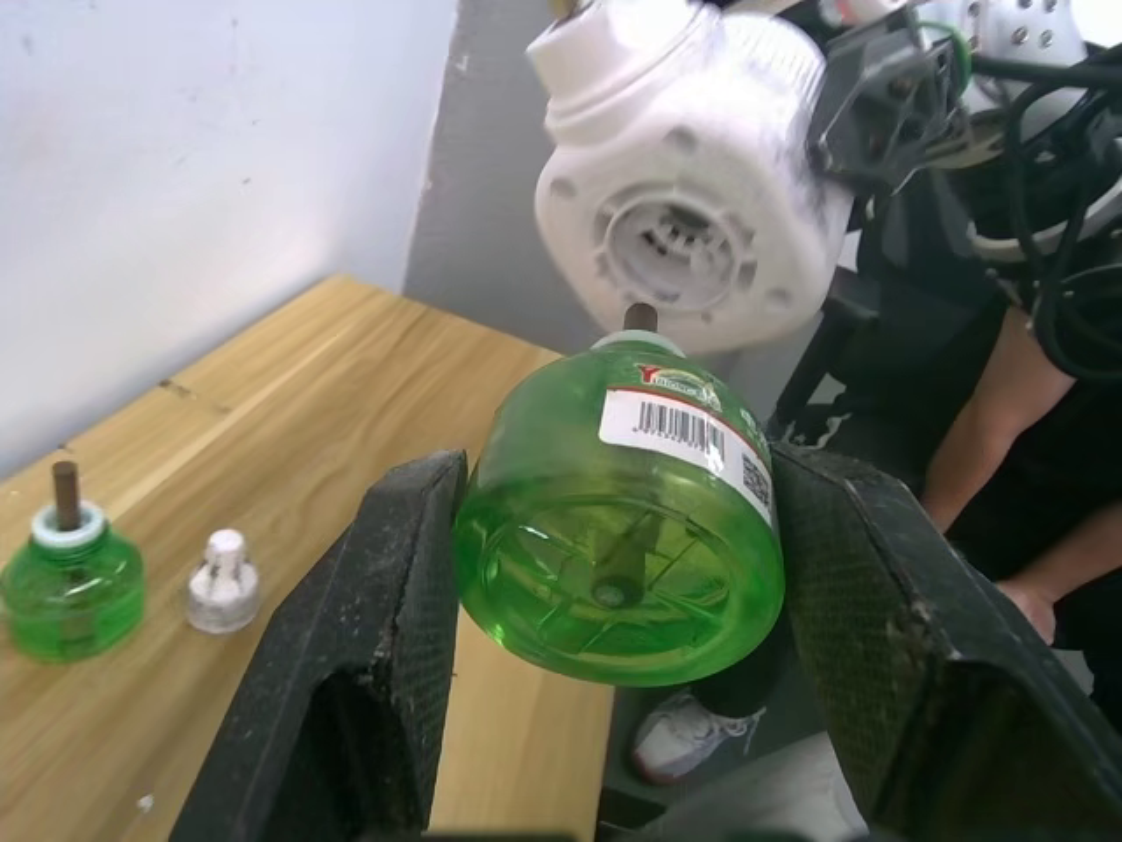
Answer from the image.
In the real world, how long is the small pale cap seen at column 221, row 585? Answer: 43 mm, roughly.
